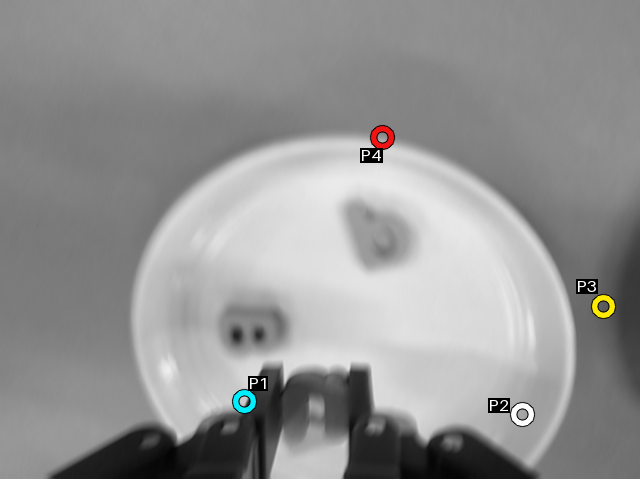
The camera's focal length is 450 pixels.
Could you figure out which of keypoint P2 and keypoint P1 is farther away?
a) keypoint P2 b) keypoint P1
b) keypoint P1
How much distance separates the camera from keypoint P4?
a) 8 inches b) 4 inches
a) 8 inches
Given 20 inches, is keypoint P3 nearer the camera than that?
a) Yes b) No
a) Yes
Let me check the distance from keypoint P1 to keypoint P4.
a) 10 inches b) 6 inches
b) 6 inches
